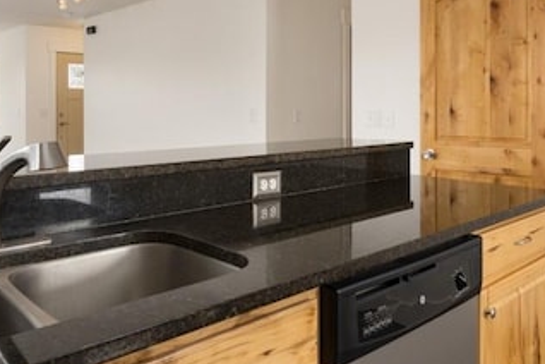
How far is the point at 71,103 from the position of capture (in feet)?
26.8

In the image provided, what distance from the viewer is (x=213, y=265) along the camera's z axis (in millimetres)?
1235

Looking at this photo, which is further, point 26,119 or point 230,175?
point 26,119

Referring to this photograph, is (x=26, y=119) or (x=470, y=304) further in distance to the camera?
(x=26, y=119)

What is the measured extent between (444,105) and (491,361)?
203 centimetres

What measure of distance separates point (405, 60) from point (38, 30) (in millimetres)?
6120

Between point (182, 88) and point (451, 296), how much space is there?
4.42 meters

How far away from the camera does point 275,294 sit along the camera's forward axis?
0.98 meters

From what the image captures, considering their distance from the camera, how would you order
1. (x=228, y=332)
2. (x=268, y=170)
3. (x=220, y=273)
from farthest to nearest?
(x=268, y=170), (x=220, y=273), (x=228, y=332)

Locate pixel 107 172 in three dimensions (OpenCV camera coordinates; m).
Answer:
(-0.44, -0.03, 1.38)

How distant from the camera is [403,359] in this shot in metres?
1.30

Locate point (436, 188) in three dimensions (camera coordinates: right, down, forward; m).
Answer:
(0.63, 0.01, 2.09)

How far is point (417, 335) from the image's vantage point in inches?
52.4

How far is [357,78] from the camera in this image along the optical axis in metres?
3.80

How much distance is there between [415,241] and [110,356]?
80 centimetres

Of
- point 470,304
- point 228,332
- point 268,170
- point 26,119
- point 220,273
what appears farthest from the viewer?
point 26,119

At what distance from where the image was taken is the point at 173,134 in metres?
5.65

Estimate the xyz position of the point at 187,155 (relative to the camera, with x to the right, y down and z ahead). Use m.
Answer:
(-0.29, -0.09, 1.76)

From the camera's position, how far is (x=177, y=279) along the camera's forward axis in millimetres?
1351

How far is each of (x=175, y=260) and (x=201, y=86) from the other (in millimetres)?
4015

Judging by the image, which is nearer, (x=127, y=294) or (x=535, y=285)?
(x=127, y=294)

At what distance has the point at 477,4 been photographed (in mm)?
3101

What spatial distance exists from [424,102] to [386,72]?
368 millimetres
